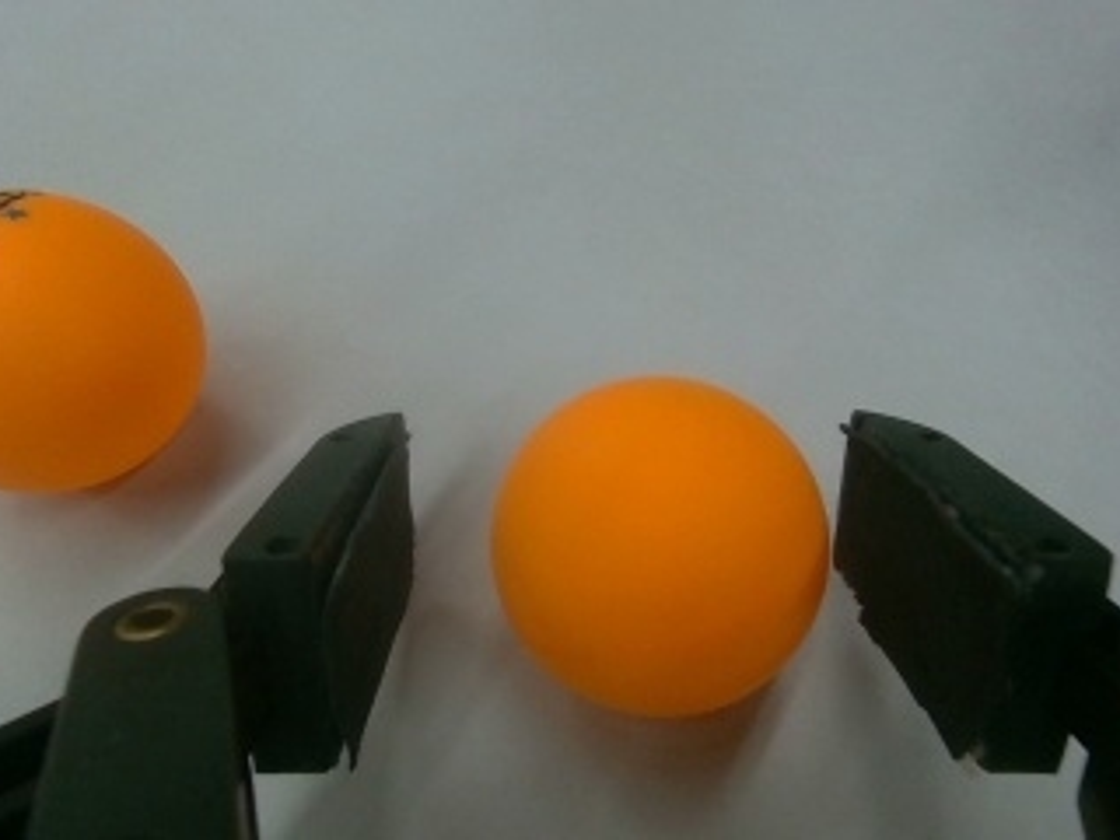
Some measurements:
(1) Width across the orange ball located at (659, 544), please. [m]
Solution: 0.037
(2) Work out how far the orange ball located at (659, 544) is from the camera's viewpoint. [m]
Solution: 0.075
